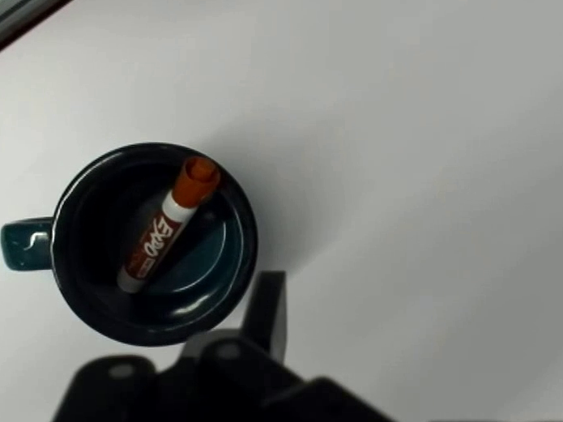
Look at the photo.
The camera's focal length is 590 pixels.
How far apart are the spot at [23, 282] and the mug handle seen at [28, 245] in real space, point to point? Report lengths in cm. Digits only. Answer: 8.5
How far apart are the spot at [512, 166] and the marker seen at [166, 228] in real space, point to point? Report lengths in cm. Digits only. Answer: 26.4
How far apart are the spot at [457, 356] and the spot at [297, 352] in real space, point to point? Report lengths in cm. Digits only. Answer: 12.2
How far apart are the spot at [458, 253] and the spot at [518, 197] in real space, point to point? Report lengths in cm. Digits only. Answer: 6.4
How far off is the marker seen at [166, 228] from whoever took this picture? Report lengths in cm. Digits only. Answer: 32.3
Is the distance from the camera to the mug handle seen at [28, 245] greater than the distance to the spot at [457, 356]? Answer: nope
